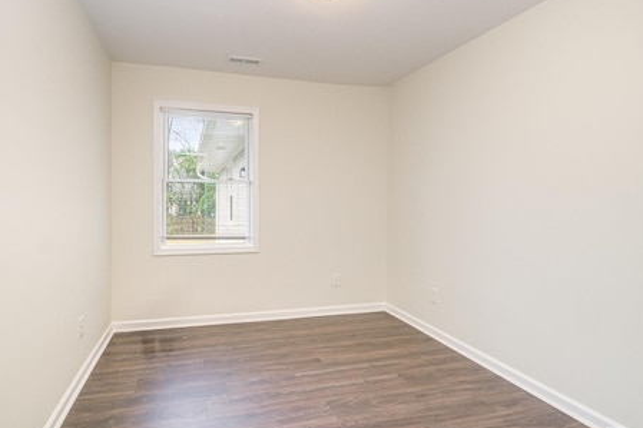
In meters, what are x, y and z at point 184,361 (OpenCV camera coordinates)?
(-1.07, 1.13, 2.66)

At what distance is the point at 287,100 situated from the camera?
145 inches

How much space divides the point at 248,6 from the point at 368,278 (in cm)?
294

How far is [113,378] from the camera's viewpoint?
237 cm

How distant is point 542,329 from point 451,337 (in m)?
0.85

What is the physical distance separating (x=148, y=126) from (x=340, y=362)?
107 inches

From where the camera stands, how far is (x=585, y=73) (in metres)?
2.14

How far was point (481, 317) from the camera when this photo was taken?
2.85 metres

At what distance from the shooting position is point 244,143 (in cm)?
367

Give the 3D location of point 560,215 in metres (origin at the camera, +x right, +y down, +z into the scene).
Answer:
(1.45, 0.00, 2.29)

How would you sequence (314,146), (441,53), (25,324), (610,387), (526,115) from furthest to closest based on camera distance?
(314,146), (441,53), (526,115), (610,387), (25,324)

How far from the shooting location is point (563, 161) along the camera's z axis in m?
2.27

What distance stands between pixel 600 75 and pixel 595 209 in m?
0.75

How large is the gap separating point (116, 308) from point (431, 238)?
3.04 metres

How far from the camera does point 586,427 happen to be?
2.11 meters

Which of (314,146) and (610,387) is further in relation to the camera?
(314,146)

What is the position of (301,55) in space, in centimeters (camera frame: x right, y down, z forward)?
(-19, -142, 309)

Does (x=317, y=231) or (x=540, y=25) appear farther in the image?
(x=317, y=231)

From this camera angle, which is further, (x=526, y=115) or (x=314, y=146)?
(x=314, y=146)

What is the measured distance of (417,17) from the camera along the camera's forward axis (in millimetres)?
2529

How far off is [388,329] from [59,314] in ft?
8.95

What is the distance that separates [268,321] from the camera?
3631 mm

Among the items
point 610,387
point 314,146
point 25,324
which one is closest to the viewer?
point 25,324
